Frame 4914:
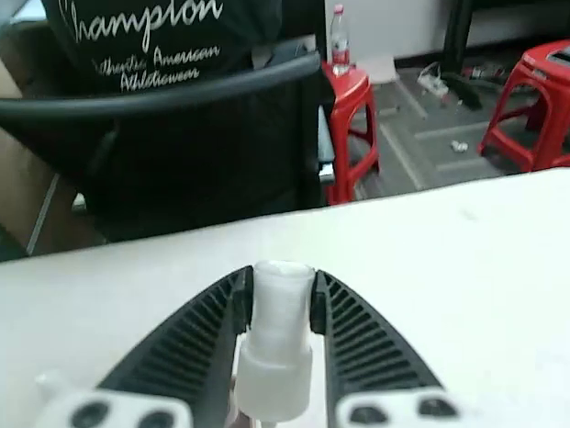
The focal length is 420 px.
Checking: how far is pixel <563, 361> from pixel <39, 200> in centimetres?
134.5 cm
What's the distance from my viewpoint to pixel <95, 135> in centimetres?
58.7 cm
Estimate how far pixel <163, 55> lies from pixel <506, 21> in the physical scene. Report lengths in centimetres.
200.2 cm
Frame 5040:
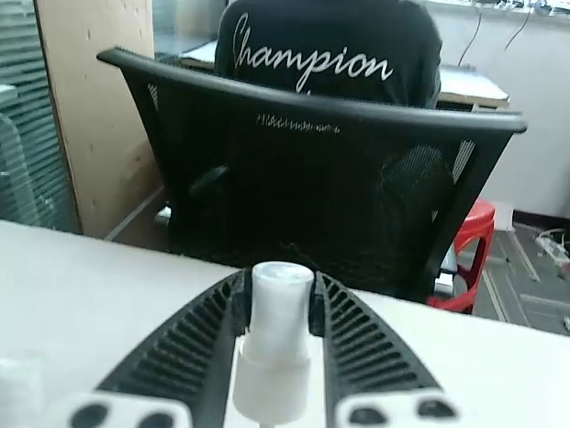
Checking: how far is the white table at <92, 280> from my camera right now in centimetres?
42.2 cm
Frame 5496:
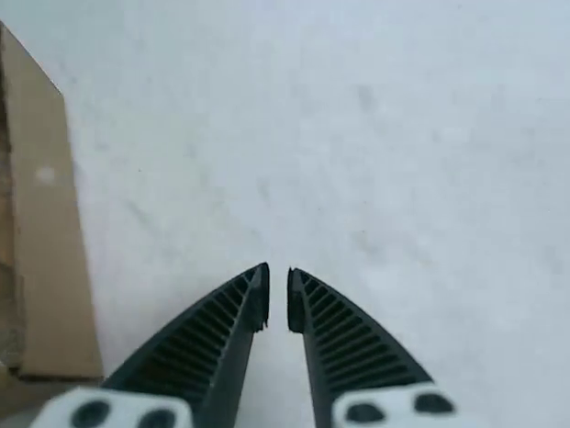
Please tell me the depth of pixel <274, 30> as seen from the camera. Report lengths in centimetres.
21.0 cm
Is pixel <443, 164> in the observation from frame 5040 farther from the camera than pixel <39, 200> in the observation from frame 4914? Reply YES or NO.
NO
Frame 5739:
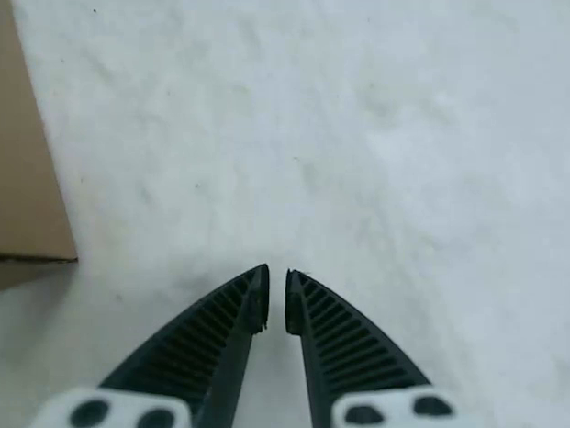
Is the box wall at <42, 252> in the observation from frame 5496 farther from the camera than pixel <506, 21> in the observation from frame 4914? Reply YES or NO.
NO
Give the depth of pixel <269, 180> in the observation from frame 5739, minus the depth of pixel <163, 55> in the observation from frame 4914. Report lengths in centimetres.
-52.3 cm
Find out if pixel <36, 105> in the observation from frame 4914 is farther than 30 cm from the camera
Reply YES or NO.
YES
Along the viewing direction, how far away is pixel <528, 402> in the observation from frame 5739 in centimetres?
17.2 cm
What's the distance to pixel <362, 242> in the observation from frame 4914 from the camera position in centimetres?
51.3 cm
